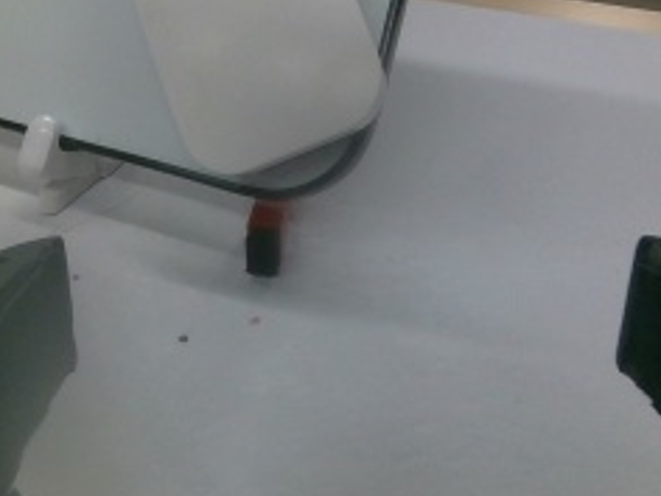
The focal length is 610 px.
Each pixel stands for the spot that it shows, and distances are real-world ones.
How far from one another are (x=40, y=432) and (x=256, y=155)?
95 millimetres

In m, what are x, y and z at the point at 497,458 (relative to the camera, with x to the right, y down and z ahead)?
(0.043, 0.054, 0.162)

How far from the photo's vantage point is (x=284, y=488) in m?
0.152

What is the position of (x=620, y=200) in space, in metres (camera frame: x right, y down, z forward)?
(0.112, -0.019, 0.243)

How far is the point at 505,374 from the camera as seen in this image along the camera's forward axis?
18.1 centimetres

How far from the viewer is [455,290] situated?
0.204 meters

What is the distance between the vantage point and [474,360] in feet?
0.603

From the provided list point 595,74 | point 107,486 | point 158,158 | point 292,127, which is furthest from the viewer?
point 595,74

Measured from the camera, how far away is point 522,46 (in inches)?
13.46

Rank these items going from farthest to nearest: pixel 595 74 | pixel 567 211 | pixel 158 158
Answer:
pixel 595 74 → pixel 567 211 → pixel 158 158

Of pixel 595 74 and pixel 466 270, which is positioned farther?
pixel 595 74

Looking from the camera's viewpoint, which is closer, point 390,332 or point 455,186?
point 390,332

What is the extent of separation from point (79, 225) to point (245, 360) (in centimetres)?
8.5

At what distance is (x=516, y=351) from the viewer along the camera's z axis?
0.187 m

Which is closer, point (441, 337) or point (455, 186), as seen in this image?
point (441, 337)

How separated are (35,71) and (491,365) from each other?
18.3 centimetres

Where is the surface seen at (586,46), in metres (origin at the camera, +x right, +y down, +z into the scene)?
(0.143, -0.113, 0.344)

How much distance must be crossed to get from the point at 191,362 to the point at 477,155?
0.152 meters

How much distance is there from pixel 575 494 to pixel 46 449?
0.134 metres

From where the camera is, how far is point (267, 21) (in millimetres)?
168

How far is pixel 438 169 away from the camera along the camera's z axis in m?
0.253

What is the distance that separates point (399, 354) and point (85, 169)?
0.134m

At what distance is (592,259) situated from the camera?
8.57 inches
